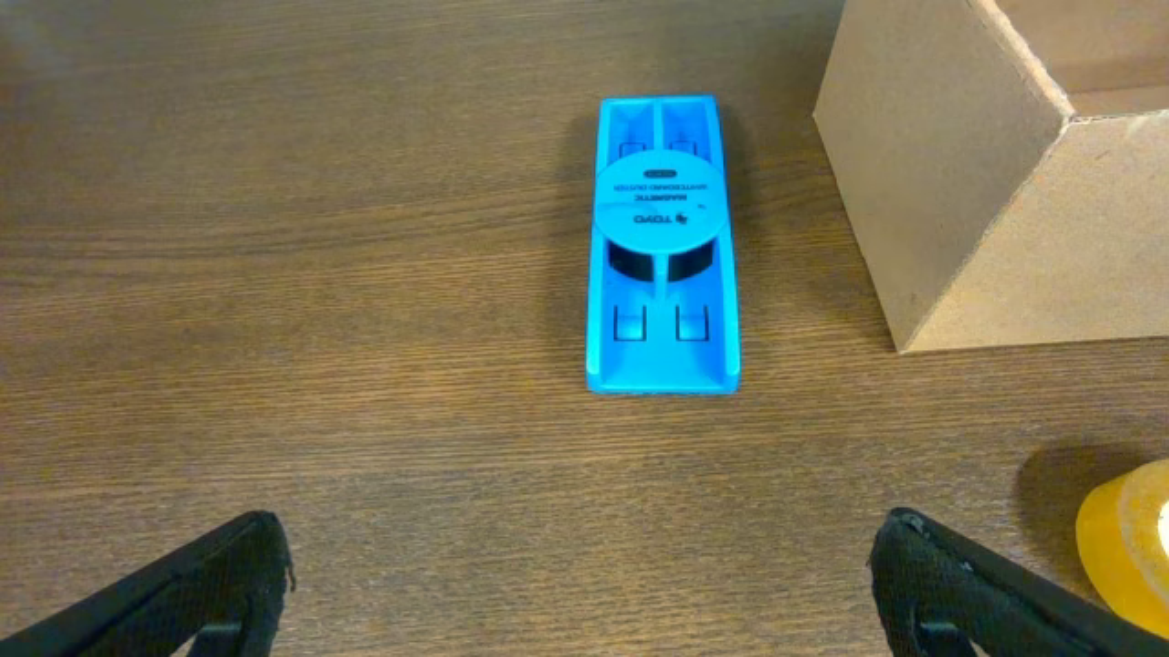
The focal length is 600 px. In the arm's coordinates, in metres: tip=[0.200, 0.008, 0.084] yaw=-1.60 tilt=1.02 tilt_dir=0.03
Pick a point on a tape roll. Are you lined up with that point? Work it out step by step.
Tape roll: pixel (1122, 521)
Spot straight below the gripper: (613, 614)
Offset right in the picture ≈ 0.141 m
Offset up in the picture ≈ 0.020 m
Picture right, in the arm's axes = (cos(yaw), sin(yaw)) = (cos(-1.60), sin(-1.60)) = (-0.029, -1.000)
Picture up, in the arm's axes = (-sin(yaw), cos(yaw)) = (1.000, -0.029)
Move = offset right × picture right + offset up × picture up = 0.141 × (-0.029, -1.000) + 0.020 × (1.000, -0.029) = (0.016, -0.142) m
Target = tip + move = (0.200, 0.008) + (0.016, -0.142) = (0.216, -0.134) m
Length of the move = √(0.016² + (-0.142)²) = 0.143 m
Lined up (within 0.02 m)? 0.143 ≥ 0.02, so no
